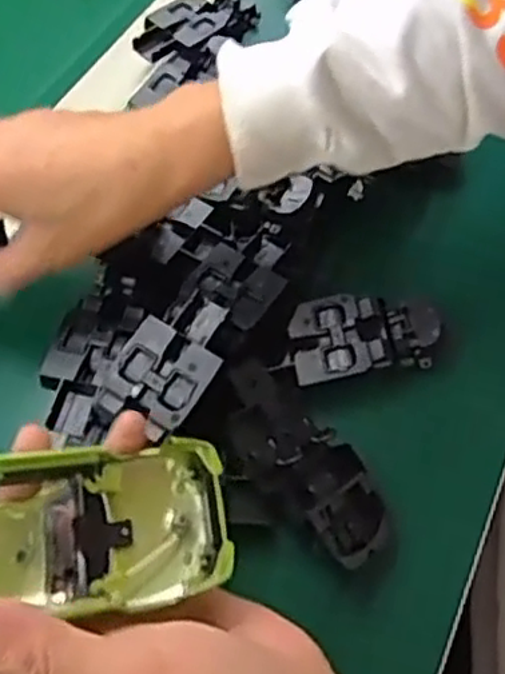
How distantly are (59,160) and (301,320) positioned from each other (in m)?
0.150

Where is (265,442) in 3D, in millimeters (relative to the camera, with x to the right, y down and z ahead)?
(7, 46, 393)

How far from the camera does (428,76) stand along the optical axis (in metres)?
0.322

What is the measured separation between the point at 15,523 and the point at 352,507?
5.86 inches

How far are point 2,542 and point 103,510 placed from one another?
36mm

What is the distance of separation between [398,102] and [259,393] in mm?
158

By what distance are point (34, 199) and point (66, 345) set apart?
88 mm

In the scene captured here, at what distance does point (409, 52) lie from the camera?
0.319 m

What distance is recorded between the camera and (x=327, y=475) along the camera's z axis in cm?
38.7

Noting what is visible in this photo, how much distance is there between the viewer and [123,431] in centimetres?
32.0

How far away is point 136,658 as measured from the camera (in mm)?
263

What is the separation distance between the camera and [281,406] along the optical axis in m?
0.401

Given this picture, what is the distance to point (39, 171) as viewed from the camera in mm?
347

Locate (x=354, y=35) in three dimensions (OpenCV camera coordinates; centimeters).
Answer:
(4.6, -13.5, 32.6)

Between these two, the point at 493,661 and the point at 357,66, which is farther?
the point at 493,661

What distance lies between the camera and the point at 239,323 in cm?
39.7

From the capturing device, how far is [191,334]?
390 mm

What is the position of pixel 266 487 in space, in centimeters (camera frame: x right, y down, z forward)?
(0.8, 6.5, 38.4)

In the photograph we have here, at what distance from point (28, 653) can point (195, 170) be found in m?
0.191
